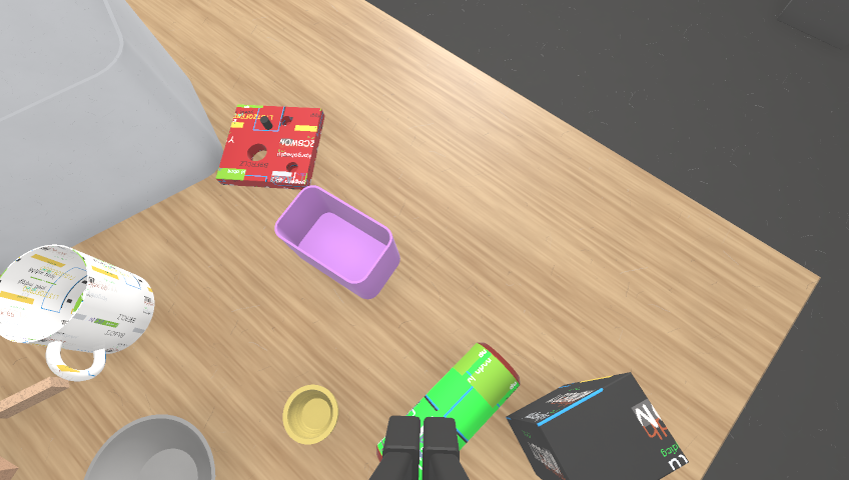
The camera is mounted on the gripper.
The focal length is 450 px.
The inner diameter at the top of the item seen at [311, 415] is 42 mm.
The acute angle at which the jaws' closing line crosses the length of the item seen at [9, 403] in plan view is 29°.
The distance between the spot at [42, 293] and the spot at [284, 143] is 282 mm.
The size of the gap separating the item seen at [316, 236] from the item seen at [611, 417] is 172 mm.
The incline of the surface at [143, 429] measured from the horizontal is 50°.
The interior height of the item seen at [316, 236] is 62 mm.
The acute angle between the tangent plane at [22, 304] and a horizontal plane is 90°.
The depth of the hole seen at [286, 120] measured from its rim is 12 mm.
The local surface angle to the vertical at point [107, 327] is 0°.
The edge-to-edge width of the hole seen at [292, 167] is 14 mm.
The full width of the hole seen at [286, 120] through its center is 14 mm.
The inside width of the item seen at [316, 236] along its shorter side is 59 mm.
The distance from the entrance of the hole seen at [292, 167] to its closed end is 13 mm.
